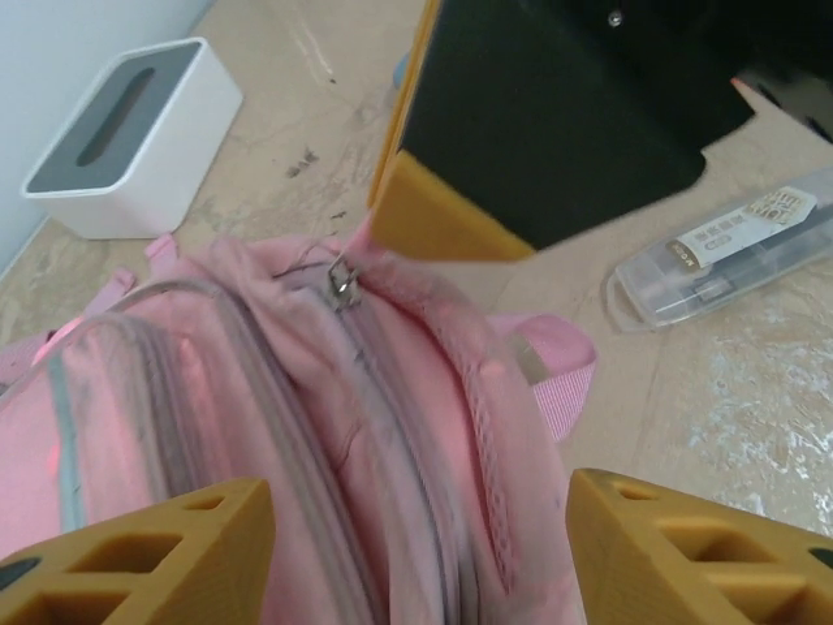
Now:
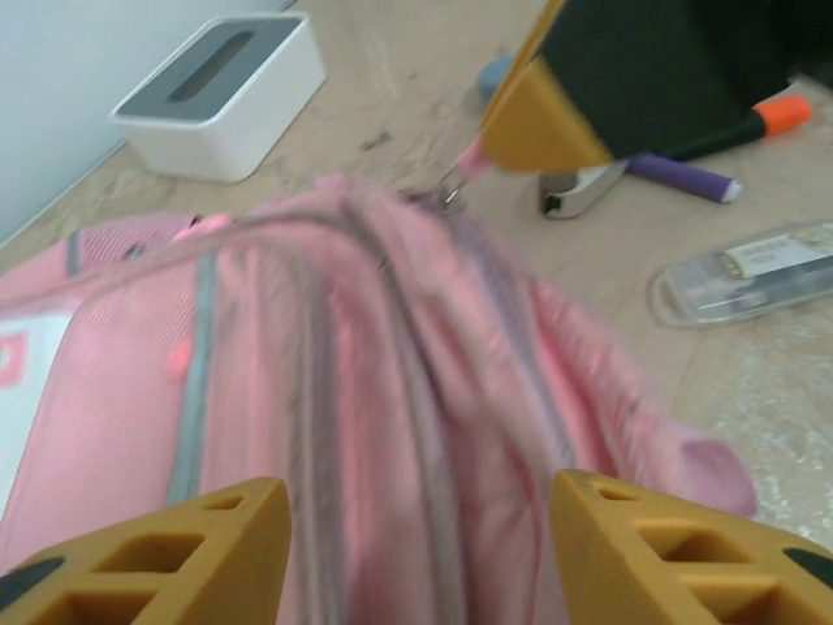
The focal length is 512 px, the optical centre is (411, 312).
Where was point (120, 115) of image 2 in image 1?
[31, 189]
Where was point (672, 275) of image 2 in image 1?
[623, 274]
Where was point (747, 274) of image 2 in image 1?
[703, 262]
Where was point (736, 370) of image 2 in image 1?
[704, 373]
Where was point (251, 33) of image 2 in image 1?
[154, 68]
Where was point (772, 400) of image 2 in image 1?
[747, 403]
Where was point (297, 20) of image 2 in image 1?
[198, 44]
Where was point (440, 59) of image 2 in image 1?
[358, 55]
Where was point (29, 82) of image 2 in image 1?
out of view
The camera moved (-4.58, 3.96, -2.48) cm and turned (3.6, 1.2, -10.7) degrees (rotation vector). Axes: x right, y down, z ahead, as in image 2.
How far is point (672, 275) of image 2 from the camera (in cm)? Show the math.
Same point in image 1: (623, 274)
Lens distortion: small
Without the rotation = (623, 274) rotated by (-3.6, -1.2, 10.7) degrees = (611, 345)
Parallax in y = 345 - 275 = 70 px
Pixels from centre = 345 - 312 = 33 px
Depth = (focal length * move down - pixels from centre * move ahead) / parallax = (512 * 3.96 - 33 * (-2.48)) / 70 = (2027.52 - (-81.84)) / 70 = 2109.36 / 70 = 30.1 cm
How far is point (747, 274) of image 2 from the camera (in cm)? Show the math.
Same point in image 1: (703, 262)
Lens distortion: small
Without the rotation = (703, 262) rotated by (-3.6, -1.2, 10.7) degrees = (690, 348)
Parallax in y = 348 - 274 = 74 px
Pixels from centre = 348 - 312 = 36 px
Depth = (focal length * move down - pixels from centre * move ahead) / parallax = (512 * 3.96 - 36 * (-2.48)) / 74 = (2027.52 - (-89.28)) / 74 = 2116.8 / 74 = 28.6 cm
